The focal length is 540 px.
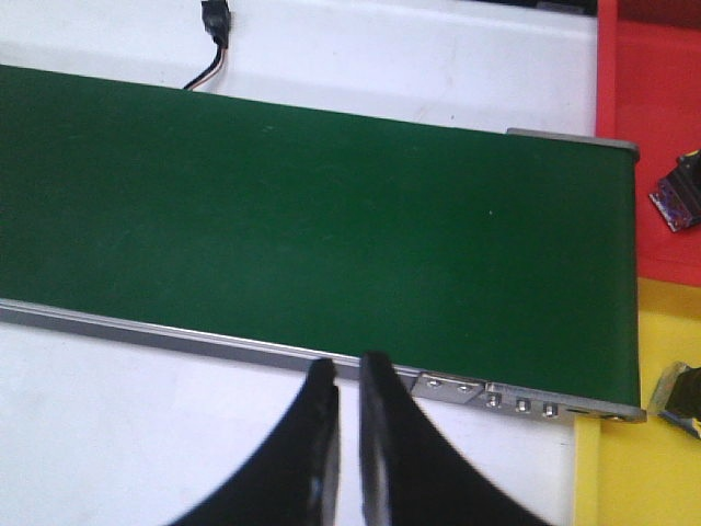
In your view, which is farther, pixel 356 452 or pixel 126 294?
pixel 356 452

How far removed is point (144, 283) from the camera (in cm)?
29.5

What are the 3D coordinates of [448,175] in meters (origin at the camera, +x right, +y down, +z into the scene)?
(0.060, -0.044, 0.318)

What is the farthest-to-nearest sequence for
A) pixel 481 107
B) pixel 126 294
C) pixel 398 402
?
pixel 481 107 > pixel 126 294 > pixel 398 402

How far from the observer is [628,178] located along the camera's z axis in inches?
12.49

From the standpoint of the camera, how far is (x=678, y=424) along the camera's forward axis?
0.312m

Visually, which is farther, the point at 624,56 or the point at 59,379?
the point at 624,56

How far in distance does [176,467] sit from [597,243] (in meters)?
0.276

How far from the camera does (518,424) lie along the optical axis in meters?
0.331

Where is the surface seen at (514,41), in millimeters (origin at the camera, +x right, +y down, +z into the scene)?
(136, -170, 442)

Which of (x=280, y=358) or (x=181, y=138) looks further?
(x=181, y=138)

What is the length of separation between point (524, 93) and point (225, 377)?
1.005 ft

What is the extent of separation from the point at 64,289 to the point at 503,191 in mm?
251

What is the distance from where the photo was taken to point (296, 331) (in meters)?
0.285

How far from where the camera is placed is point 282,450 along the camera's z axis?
77mm

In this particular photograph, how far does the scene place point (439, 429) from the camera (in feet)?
1.085

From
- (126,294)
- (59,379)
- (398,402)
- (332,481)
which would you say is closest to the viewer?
(332,481)

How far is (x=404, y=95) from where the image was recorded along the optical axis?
42.3cm

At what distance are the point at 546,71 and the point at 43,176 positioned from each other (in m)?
0.367

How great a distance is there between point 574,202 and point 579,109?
0.142 metres

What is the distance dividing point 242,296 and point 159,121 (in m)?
0.126

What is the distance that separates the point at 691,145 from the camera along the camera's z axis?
40.7 centimetres

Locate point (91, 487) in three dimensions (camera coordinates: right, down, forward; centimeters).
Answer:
(-15.0, 13.9, 32.1)
